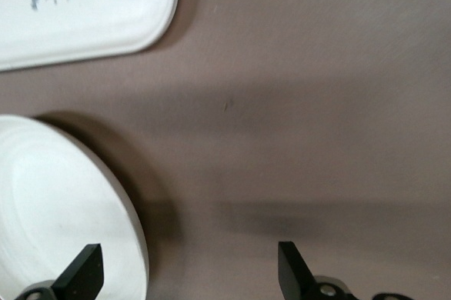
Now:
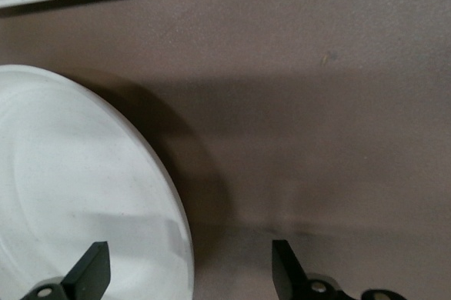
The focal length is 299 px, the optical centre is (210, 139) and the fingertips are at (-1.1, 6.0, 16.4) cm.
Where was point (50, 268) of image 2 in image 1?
[45, 270]
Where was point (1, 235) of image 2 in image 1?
[4, 245]
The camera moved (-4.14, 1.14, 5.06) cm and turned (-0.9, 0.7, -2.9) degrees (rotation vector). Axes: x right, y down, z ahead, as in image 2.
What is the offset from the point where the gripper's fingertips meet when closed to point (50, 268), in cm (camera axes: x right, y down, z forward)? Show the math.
Match in image 1: (45, 270)
Lens distortion: small, but the parallax is too slight for a reliable depth
Estimated depth ≈ 23.2 cm
Right of the camera ≈ -12.6 cm
Down from the camera ≈ 10.2 cm
From the fingertips = (right, down, depth) - fingertips = (-12.6, 10.2, 23.2) - (-1.1, 6.0, 16.4) = (-11.5, 4.2, 6.8) cm
Is that point where the fingertips would close? no
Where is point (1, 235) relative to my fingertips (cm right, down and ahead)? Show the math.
Match in image 1: (4, 245)
Lens distortion: small
With the camera's turn undone = (4, 245) rotated by (0.9, -0.7, 2.9) degrees = (-5, 230)
Shift in x = -5 - 1 = -6 px, too small to triangulate
Estimated depth ≈ 22.9 cm
Right of the camera ≈ -16.3 cm
Down from the camera ≈ 7.5 cm
From the fingertips = (right, down, depth) - fingertips = (-16.3, 7.5, 22.9) - (-1.1, 6.0, 16.4) = (-15.2, 1.5, 6.5) cm
Is that point where the fingertips would close? no
